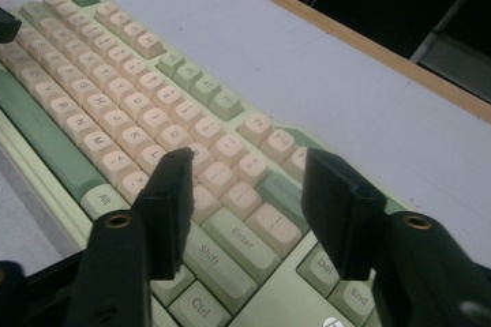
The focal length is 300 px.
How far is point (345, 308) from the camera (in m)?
0.138
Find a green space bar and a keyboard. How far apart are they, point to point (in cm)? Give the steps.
Green space bar: pixel (79, 176), depth ~ 15.6 cm
Keyboard: pixel (92, 98), depth ~ 19.1 cm
Gap in the image plane ~ 4.9 cm
Depth gap = 19.1 - 15.6 = 3.5 cm
Straight-line distance = sqrt(gap in the image plane**2 + depth gap**2) = sqrt(4.9**2 + 3.5**2) = 6.0 cm
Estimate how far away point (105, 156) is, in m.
0.165
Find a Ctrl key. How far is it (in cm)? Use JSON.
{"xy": [195, 309], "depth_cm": 12.6}
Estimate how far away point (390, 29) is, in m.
1.450
